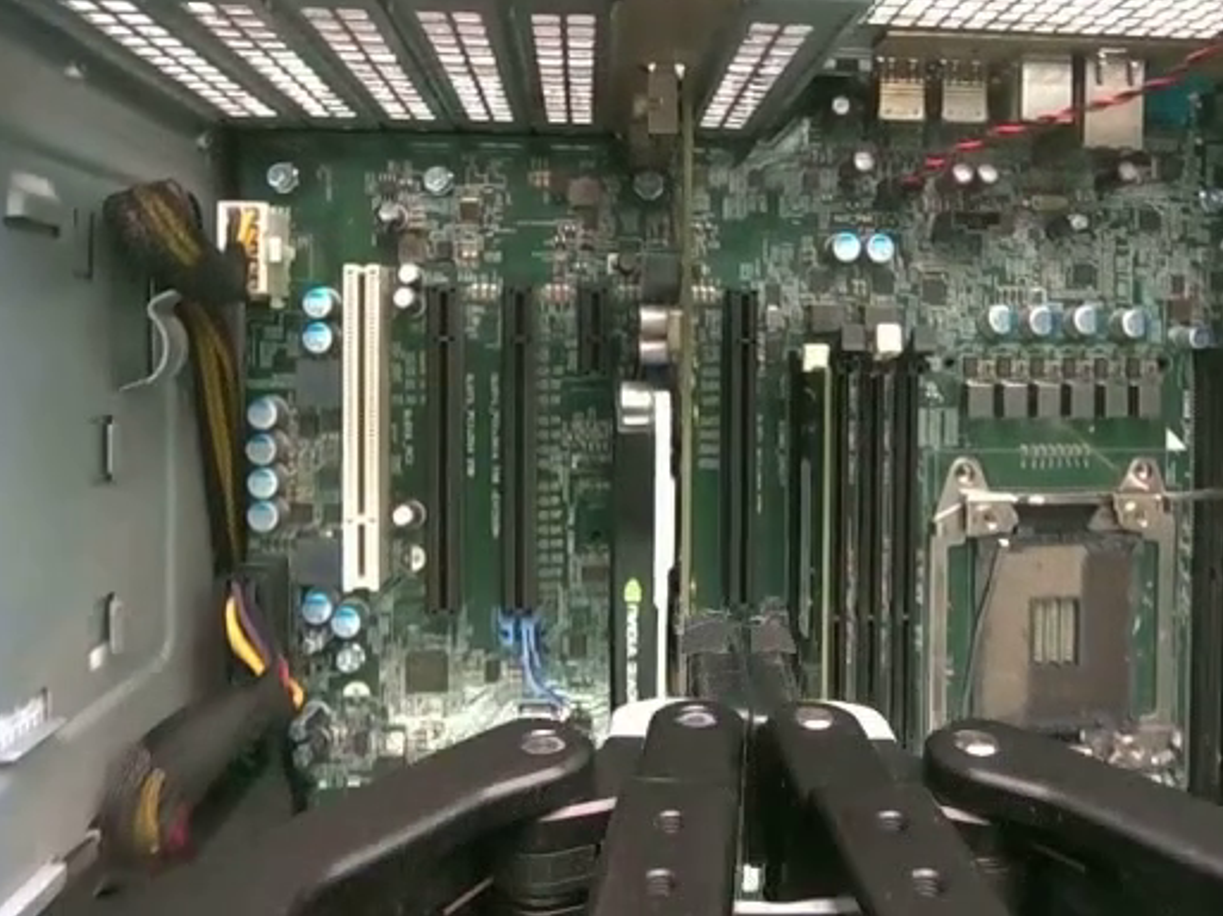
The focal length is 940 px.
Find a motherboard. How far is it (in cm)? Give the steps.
Location: (919, 354)
Opposite edges: (251, 438), (1195, 430)
Size in the image = √((1195 - 251)² + (438 - 430)²) = 944 px
Actual size ≈ 27.1 cm
Distance from the camera = focal length · actual size / size in the image = 940 · 27.1 / 944 = 27.0 cm
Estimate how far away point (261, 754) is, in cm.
22.5
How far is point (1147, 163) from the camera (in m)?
0.28
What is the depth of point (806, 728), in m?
0.11
